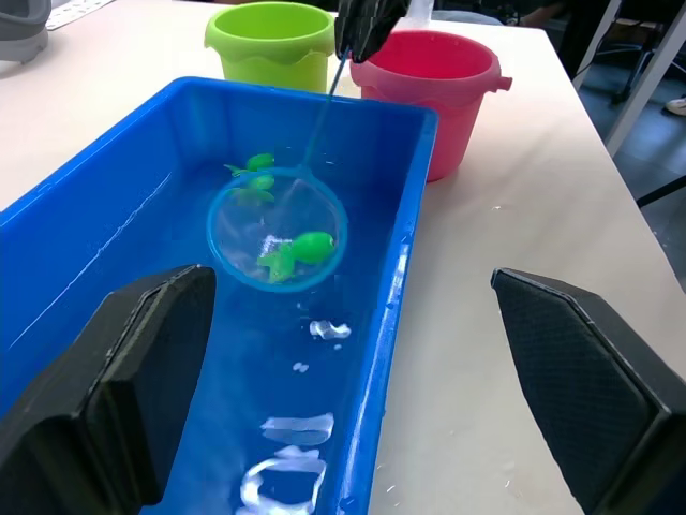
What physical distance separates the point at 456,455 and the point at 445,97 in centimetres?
21.1

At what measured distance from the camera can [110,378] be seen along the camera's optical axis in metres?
0.054

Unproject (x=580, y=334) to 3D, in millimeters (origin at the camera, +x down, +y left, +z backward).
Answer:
(12, -38, -66)

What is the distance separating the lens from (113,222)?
0.245 m

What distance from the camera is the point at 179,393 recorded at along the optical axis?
2.84 inches

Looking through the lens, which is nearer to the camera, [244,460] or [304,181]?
[244,460]

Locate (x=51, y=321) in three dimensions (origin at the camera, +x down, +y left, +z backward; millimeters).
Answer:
(33, 145, -210)

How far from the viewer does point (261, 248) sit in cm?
23.5

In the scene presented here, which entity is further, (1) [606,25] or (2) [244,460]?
(1) [606,25]

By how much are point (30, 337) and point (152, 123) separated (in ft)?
0.460

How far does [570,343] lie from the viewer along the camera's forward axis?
0.224 ft

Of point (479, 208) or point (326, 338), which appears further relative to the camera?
point (479, 208)

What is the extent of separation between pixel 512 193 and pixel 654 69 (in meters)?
1.027

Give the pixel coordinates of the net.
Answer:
[278, 229]

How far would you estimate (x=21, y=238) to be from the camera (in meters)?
0.191

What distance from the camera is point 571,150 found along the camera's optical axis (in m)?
0.385

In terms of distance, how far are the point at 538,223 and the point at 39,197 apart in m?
0.306

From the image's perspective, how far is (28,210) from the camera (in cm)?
19.1
